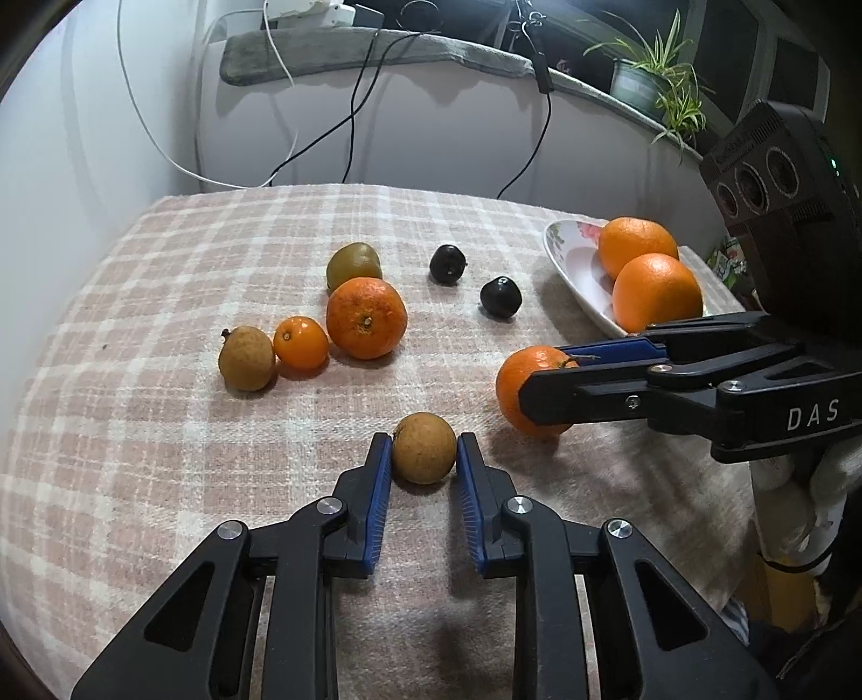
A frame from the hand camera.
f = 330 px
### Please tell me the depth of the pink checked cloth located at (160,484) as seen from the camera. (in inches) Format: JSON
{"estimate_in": 3.7}

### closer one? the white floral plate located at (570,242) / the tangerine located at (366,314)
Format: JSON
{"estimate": "tangerine"}

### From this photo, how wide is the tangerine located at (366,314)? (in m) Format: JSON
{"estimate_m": 0.037}

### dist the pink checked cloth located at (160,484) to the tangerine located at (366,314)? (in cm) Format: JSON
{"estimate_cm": 11.8}

